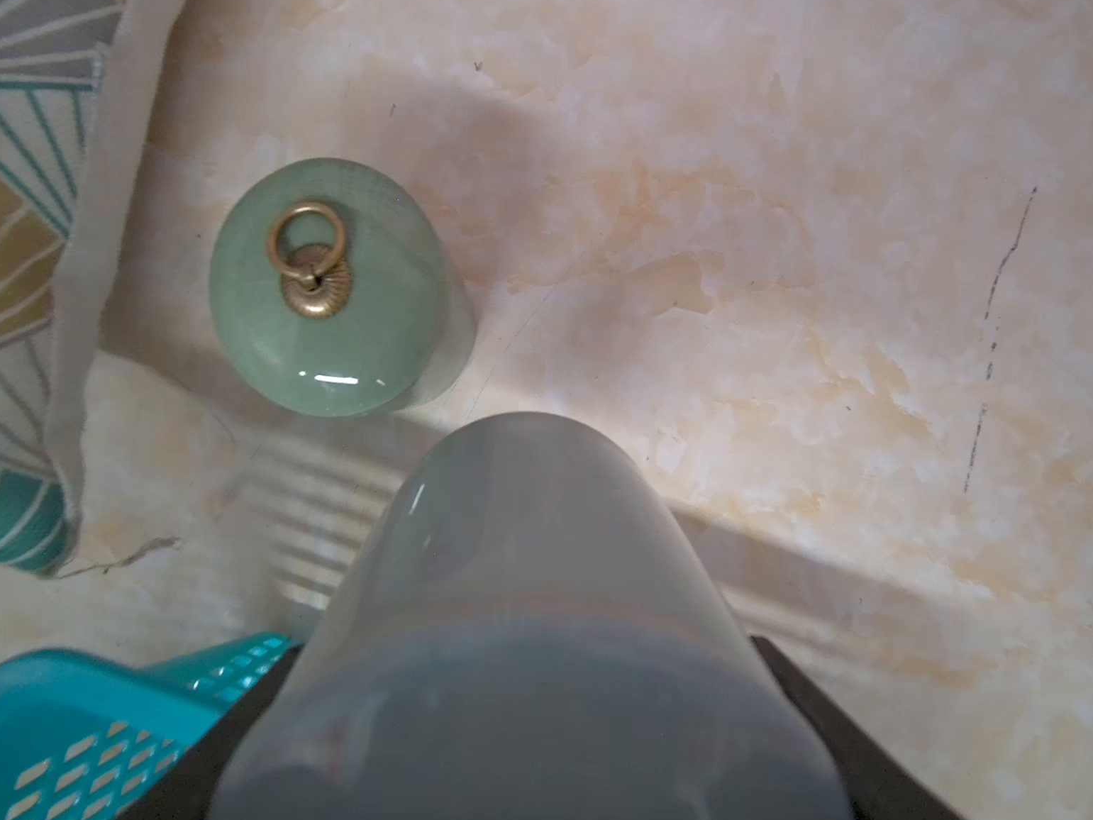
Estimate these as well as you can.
If only the left half of the picture were blacked out, would the green canister be mostly blacked out too? Return JSON. Answer: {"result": "yes"}
Because of the green canister, which side of the frame is the risky lane, left or right? Return JSON. Answer: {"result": "left"}
